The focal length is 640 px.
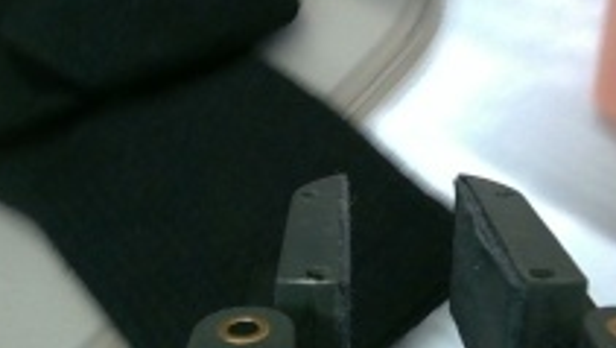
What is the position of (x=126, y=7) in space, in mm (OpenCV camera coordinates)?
(-52, -48, 189)

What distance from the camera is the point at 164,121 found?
0.575 ft

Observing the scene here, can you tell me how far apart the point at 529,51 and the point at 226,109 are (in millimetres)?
85

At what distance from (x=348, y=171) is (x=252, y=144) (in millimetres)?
27

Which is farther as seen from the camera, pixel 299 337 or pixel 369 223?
pixel 369 223

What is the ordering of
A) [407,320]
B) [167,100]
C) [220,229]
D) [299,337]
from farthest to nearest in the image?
[167,100] → [220,229] → [407,320] → [299,337]

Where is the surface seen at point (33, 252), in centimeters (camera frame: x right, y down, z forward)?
(-7.1, 2.1, 16.9)

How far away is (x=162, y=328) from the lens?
0.453 feet

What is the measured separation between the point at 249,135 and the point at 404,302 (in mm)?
65

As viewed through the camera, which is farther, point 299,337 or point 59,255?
point 59,255

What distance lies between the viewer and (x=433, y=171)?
157mm

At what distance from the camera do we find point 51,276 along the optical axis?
6.42 inches

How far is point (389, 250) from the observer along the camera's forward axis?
0.132 metres

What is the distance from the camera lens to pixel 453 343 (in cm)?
13.2

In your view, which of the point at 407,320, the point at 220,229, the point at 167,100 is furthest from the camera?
the point at 167,100

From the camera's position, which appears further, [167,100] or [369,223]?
[167,100]

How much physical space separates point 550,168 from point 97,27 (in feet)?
0.429

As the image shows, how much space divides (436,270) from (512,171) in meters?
0.040

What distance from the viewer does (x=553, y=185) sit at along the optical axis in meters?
0.147

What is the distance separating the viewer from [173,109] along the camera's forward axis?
0.177m

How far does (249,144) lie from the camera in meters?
0.166

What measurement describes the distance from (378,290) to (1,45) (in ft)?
0.480

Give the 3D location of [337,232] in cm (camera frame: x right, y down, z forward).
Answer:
(0.4, 0.8, 8.5)
